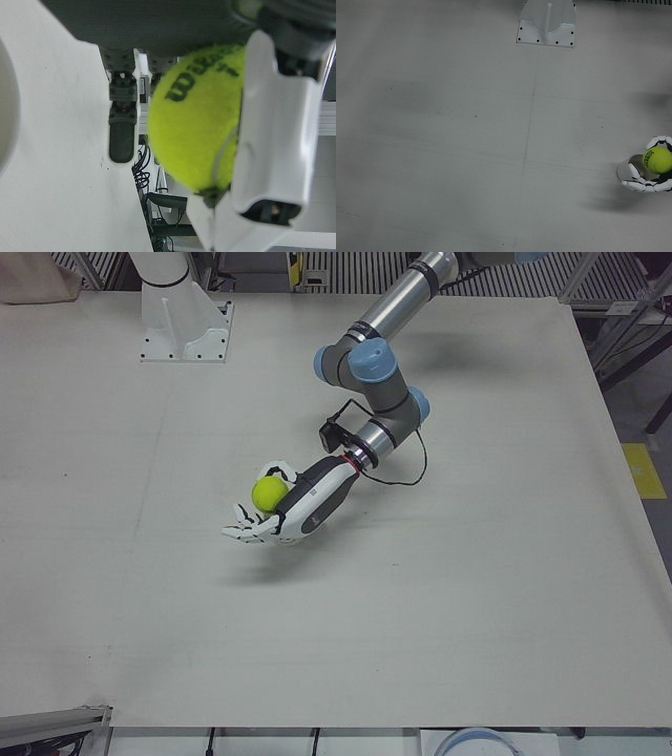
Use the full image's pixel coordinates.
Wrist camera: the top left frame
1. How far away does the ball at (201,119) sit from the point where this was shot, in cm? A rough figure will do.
10cm
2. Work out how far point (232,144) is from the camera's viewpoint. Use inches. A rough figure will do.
4in
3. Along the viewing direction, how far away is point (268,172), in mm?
75mm
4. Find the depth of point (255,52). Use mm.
79mm
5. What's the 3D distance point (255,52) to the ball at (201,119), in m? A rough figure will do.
0.03m
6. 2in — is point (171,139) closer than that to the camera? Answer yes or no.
no
